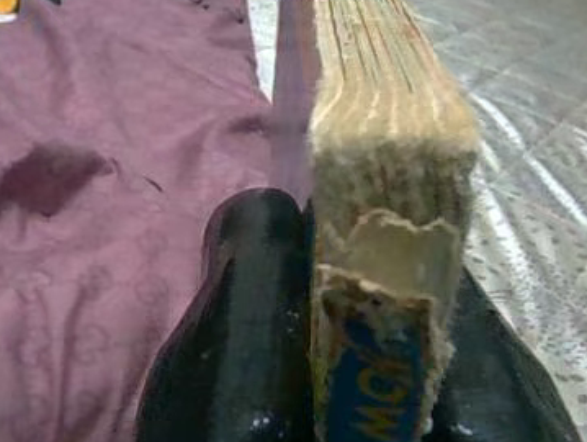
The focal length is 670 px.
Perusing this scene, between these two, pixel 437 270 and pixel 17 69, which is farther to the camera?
pixel 17 69

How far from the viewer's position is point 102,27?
22.80 inches

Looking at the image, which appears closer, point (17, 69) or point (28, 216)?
point (28, 216)

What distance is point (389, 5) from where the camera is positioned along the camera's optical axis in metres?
0.091

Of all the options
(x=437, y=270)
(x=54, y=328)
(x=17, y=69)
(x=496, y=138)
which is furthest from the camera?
(x=496, y=138)

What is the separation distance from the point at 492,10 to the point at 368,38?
1040mm

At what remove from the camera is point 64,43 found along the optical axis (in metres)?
0.530

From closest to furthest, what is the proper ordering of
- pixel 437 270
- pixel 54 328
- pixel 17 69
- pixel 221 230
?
pixel 437 270
pixel 221 230
pixel 54 328
pixel 17 69

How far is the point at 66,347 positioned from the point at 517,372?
0.210m

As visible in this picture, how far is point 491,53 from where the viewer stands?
83.3 cm

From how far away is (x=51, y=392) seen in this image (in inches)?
9.39

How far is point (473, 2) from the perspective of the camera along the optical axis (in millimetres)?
1042

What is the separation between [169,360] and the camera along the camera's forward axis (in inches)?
2.77

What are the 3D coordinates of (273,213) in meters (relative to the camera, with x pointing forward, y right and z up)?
(0.091, -0.003, 0.001)

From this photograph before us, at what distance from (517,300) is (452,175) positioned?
0.387 meters

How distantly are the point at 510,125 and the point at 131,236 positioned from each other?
46.2cm

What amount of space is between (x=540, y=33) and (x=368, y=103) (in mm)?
1010

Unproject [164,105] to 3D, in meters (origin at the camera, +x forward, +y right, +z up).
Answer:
(0.476, -0.094, 0.084)

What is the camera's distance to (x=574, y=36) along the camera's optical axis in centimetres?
99.5

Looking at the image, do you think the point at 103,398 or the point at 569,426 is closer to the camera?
the point at 569,426

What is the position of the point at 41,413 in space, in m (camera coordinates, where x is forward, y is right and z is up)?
(0.236, -0.089, -0.068)

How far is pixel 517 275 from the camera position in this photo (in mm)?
440

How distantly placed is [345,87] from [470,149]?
16mm
